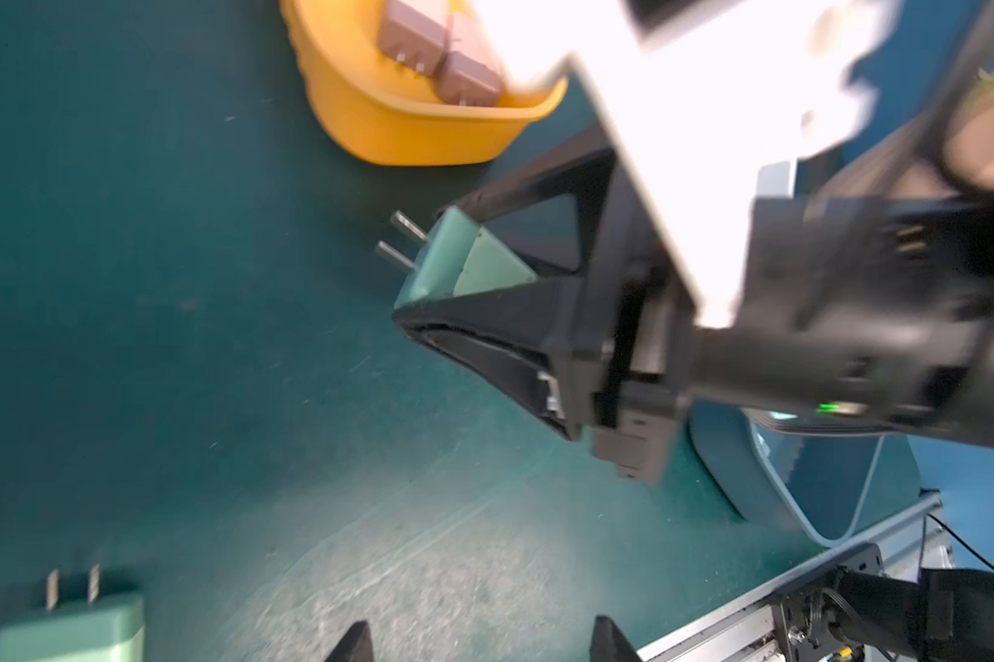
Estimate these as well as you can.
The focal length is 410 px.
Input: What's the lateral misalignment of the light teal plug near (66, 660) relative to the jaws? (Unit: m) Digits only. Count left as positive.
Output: 0.163
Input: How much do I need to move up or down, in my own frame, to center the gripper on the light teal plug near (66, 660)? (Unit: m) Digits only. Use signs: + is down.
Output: 0.075
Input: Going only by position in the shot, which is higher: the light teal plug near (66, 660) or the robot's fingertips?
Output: the robot's fingertips
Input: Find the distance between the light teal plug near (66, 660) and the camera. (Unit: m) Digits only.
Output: 0.159
